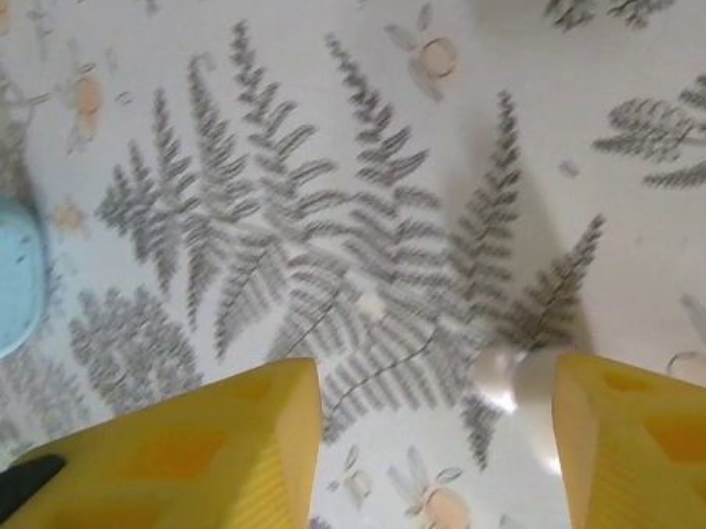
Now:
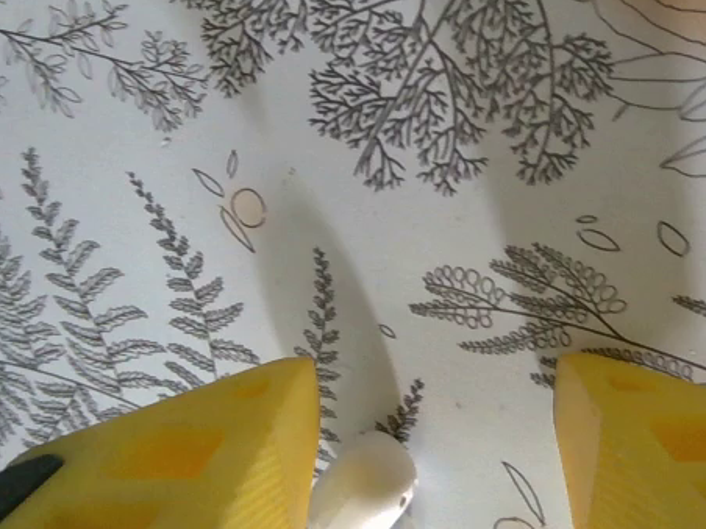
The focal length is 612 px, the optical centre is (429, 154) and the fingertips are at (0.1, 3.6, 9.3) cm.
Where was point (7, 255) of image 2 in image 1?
[216, 120]
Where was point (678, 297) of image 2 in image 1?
out of view
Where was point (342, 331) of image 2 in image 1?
[523, 172]
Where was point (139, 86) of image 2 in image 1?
out of view
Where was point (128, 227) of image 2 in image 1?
[324, 85]
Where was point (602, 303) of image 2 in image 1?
out of view
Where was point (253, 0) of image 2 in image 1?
out of view
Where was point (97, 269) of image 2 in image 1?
[294, 127]
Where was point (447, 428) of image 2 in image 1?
[625, 264]
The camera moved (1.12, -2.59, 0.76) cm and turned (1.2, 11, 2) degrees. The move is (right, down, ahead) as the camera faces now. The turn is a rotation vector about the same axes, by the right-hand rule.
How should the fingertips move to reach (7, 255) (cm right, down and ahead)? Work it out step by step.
Match in image 1: (216, 120)
Lens distortion: small
With the camera's turn undone = (216, 120) rotated by (-1.2, -11, -2) degrees = (72, 141)
Disparity in y = 141 - 255 = -114 px
Pixels from centre = 141 - 154 = -13 px
Depth = (focal length · move down - pixels from centre · move ahead) / disparity = (612 · (-2.59) - (-13) · 0.76) / (-114) = (-1585.08 - (-9.88)) / (-114) = -1575.2 / (-114) = 13.8 cm
Right of the camera = (x - centre x) · depth / focal length = (7 - 429) · 13.8 / 612 = -9.5 cm
Down from the camera = (y - centre y) · depth / focal length = (255 - 154) · 13.8 / 612 = 2.3 cm
Offset = (right, down, depth) - fingertips = (-9.5, 2.3, 13.8) - (0.1, 3.6, 9.3) = (-9.6, -1.3, 4.5) cm
If I closed now, would that point be between the fingertips? no
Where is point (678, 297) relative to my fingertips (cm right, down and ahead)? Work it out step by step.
Match in image 1: out of view, so can't triangulate
Estimated depth ≈ 8.8 cm
Right of the camera = (x - centre x) · depth / focal length = (678 - 429) · 8.8 / 612 = 3.6 cm
Down from the camera = (y - centre y) · depth / focal length = (297 - 154) · 8.8 / 612 = 2.1 cm
Offset = (right, down, depth) - fingertips = (3.6, 2.1, 8.8) - (0.1, 3.6, 9.3) = (3.5, -1.5, -0.5) cm
If I closed now, would that point be between the fingertips? maybe
